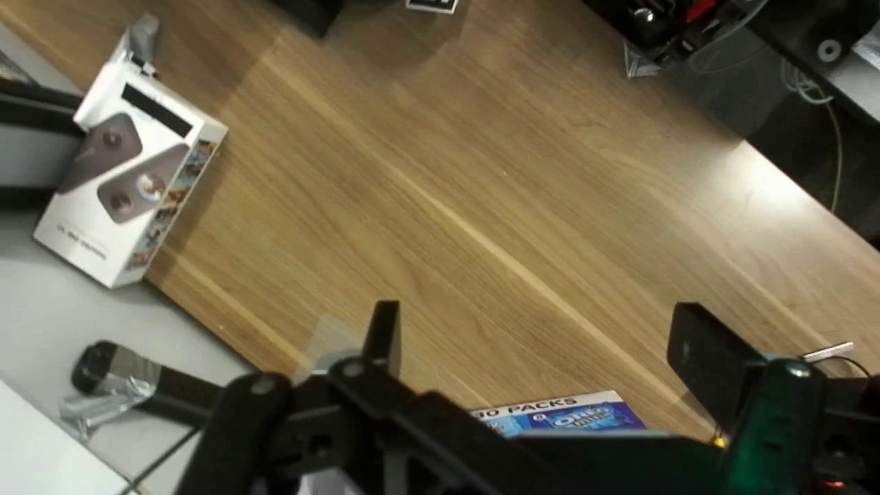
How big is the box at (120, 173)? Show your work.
Real size ≈ 24.0 cm
Endpoints: (69, 261), (170, 90)
Size in pixels = √((170 - 69)² + (261 - 90)²) = 199 px
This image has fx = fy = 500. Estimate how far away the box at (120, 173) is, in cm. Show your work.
Depth = focal length × real size / size in pixels = 500 × 24.0 / 199 = 60.3 cm
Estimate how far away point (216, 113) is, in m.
0.64
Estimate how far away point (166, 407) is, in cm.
51.2
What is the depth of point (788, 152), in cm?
126.4
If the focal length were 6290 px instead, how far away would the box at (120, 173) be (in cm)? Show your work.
Depth = focal length × real size / size in pixels = 6290 × 24.0 / 199 = 758.6 cm
